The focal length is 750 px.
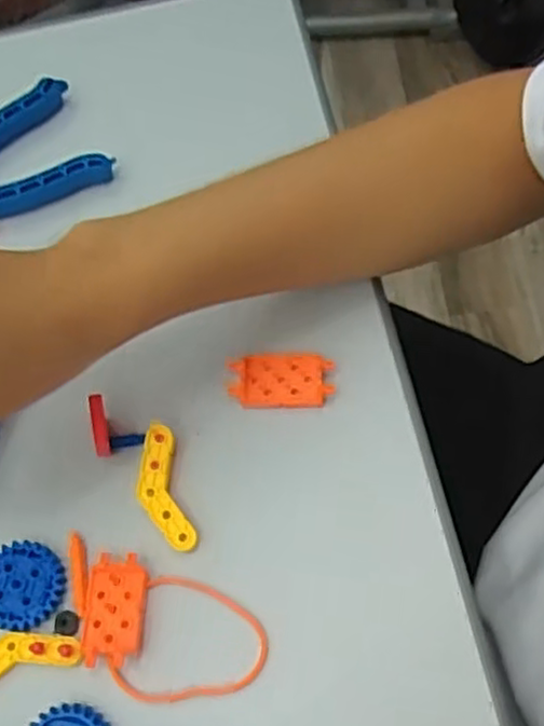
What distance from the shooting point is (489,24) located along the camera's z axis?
1.273 meters

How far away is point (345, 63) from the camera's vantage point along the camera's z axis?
1.333 m

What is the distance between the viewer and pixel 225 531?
334 mm

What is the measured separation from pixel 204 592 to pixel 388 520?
9.0 centimetres

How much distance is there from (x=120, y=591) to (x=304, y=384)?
129mm

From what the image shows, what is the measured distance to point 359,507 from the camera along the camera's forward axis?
0.342 meters

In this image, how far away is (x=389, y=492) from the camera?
34.5cm

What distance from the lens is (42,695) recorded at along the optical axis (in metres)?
0.301

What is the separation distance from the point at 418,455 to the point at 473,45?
1.126 meters

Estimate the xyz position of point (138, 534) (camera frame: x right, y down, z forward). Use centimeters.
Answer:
(-6.1, 8.1, 33.3)

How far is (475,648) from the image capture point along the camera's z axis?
310 millimetres

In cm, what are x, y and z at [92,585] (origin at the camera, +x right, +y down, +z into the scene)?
(-8.0, 10.0, 31.9)

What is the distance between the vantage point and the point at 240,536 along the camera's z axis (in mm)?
333

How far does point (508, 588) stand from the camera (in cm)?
42.0

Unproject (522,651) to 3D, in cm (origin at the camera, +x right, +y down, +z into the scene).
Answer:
(13.6, 15.8, 38.5)

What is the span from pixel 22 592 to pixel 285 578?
117mm

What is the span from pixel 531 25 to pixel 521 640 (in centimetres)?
112.0
